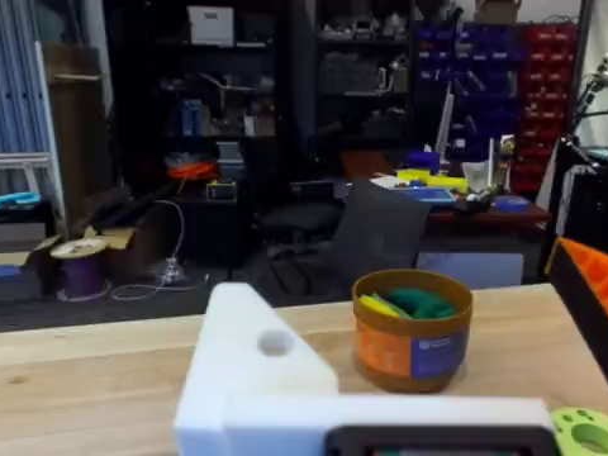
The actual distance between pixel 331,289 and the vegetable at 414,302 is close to 2.36 meters.
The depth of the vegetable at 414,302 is 0.56 meters.
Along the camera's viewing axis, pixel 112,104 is 3.64 meters out.
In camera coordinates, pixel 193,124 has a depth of 3.96 meters.
